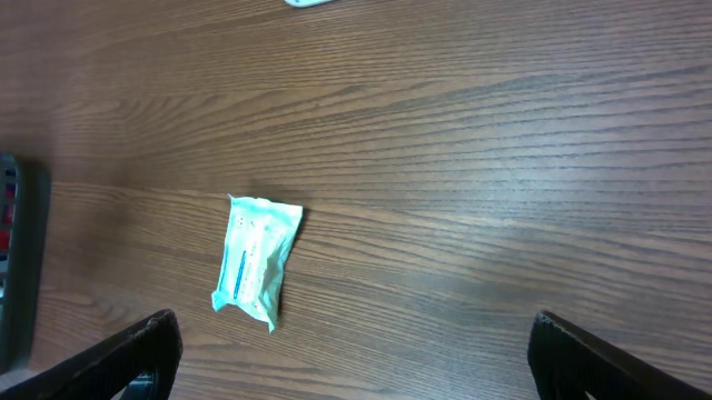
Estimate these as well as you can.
Q1. How far is point (488, 22) from where the picture was taken?
A1. 311 mm

Q2. How far is point (604, 255) from where the picture was taken?
A2. 267 mm

Q3. How far is point (503, 359) from where the picture was taken?
A3. 290 mm

Q4. How far is point (463, 362) from where the picture was taken?
A4. 302 mm

